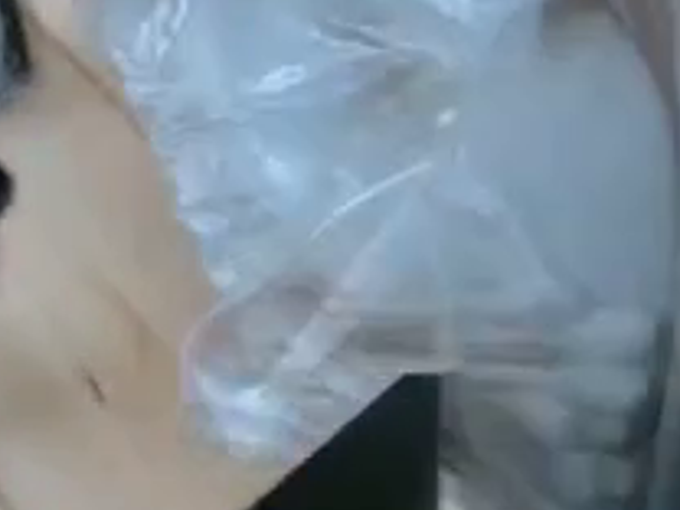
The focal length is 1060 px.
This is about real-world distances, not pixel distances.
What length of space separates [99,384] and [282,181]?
0.396 ft

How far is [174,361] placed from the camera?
0.20 meters

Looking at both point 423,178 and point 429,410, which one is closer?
point 429,410

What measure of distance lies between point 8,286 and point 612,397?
19.8 centimetres

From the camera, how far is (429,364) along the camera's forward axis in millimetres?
121

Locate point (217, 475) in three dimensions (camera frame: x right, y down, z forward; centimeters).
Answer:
(-2.2, 4.1, 20.3)

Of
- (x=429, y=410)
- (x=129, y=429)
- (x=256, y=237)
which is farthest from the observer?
(x=129, y=429)

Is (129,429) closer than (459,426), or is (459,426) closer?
(459,426)

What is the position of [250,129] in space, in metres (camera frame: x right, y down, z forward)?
(-0.011, -0.016, 0.136)

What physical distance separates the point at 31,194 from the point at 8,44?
0.115ft

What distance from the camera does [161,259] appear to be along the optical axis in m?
0.20

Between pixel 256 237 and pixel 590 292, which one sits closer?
pixel 590 292

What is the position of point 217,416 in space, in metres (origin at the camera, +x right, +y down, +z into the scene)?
(-0.017, 0.023, 0.157)

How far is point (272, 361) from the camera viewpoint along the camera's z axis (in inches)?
5.64

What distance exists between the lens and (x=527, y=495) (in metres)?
0.12

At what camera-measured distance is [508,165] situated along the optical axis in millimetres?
108

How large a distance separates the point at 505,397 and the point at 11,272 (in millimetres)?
180

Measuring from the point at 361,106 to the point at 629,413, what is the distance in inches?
1.81

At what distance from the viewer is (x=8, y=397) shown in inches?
11.70

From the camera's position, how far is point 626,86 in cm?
9.6

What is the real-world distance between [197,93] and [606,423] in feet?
0.22

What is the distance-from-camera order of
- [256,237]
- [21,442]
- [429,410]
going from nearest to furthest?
[429,410], [256,237], [21,442]

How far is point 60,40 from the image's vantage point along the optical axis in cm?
20.6
